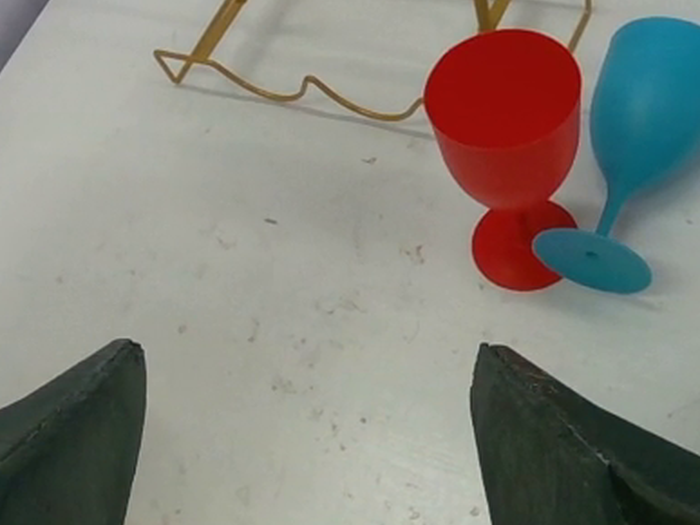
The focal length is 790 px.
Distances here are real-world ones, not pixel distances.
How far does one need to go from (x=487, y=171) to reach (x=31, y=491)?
0.36 meters

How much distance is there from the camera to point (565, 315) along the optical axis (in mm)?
526

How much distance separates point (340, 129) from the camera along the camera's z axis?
65.5 centimetres

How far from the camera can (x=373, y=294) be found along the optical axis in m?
0.57

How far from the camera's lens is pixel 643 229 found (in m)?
0.54

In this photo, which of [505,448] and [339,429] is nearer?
[505,448]

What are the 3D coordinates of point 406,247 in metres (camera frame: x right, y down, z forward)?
(0.041, -0.011, 0.585)

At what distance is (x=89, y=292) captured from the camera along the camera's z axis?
2.130 ft

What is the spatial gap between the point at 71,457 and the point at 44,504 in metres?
0.01

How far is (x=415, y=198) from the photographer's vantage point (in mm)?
602

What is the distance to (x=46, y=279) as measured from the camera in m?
0.67

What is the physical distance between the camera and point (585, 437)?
95 millimetres

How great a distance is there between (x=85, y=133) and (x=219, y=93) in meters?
0.14

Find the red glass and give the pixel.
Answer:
(500,122)

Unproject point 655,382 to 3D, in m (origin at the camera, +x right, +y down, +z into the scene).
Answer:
(0.188, 0.074, 0.490)

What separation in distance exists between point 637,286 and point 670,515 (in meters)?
0.46

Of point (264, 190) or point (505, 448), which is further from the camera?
point (264, 190)
